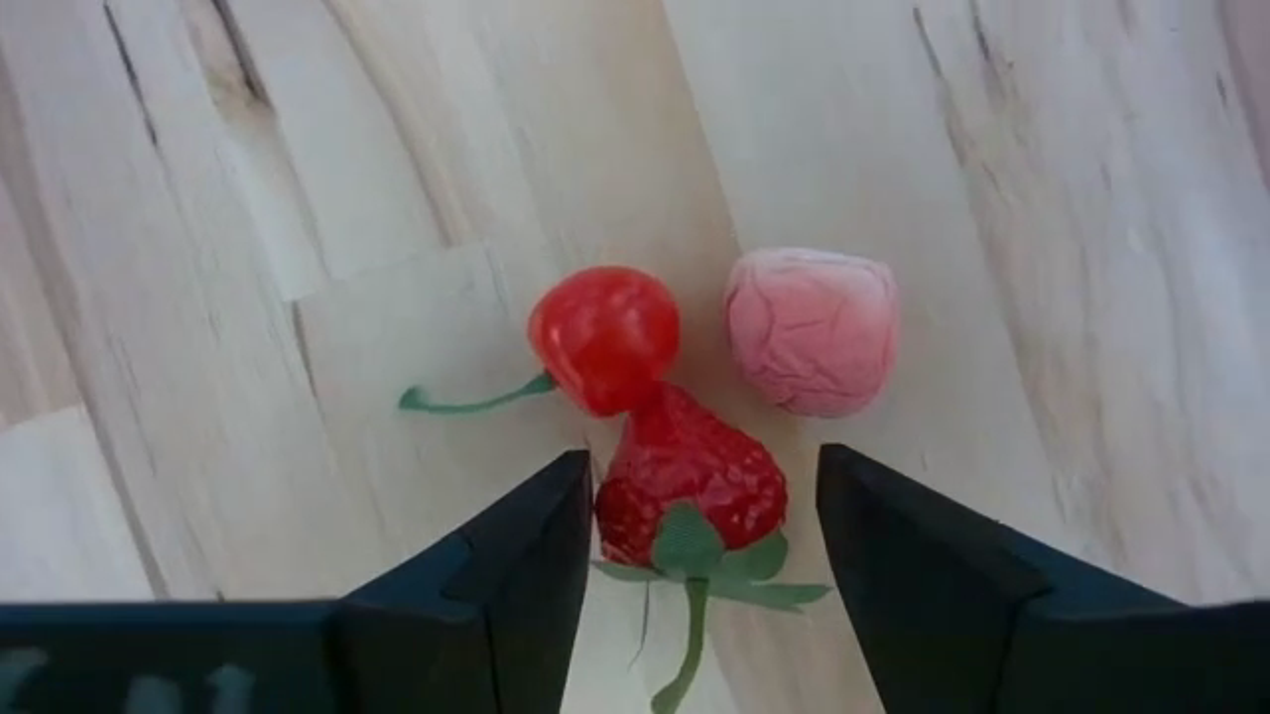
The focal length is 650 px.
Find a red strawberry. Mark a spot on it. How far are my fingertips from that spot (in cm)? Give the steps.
Where the fingertips would meet: at (701, 476), depth ≈ 11.0 cm
Red strawberry: at (689, 459), depth ≈ 9.9 cm
Forward = object depth − fingertip depth = 9.9 − 11.0 = -1.1 cm
Right of the fingertips ≈ -0.3 cm
Down from the fingertips ≈ -0.4 cm
Total distance = √(forward² + right² + down²) = √((-1.1)² + (-0.3)² + (-0.4)²) = 1.2 cm
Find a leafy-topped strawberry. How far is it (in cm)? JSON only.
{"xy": [695, 496], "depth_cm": 9.7}
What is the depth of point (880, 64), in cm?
12.0
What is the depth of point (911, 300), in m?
0.12
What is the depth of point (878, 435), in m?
0.12
